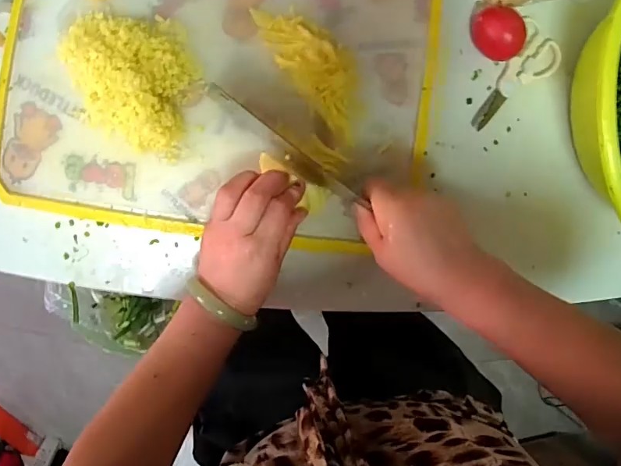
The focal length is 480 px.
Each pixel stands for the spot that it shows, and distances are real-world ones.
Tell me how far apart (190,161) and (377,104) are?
0.191 meters

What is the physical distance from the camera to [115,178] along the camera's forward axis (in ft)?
1.406

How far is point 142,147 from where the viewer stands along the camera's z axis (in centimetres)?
41.8

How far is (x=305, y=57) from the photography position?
1.336ft

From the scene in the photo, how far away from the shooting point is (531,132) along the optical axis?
509mm

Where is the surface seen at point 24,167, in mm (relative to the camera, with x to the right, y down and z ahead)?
(-281, -53, 410)

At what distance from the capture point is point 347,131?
0.458m

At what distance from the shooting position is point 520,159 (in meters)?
0.514

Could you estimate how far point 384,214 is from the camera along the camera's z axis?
376 mm

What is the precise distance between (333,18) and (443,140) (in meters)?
0.173

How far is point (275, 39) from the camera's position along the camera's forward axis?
1.376 feet

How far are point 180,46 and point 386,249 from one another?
0.260 metres

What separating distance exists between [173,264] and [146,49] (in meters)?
0.212

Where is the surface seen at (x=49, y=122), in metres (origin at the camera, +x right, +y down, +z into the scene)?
(-0.252, -0.097, 0.404)

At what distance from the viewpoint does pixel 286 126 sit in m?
0.445

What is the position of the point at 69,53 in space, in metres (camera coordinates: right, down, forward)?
(-0.220, -0.154, 0.373)

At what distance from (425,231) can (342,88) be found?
154 millimetres
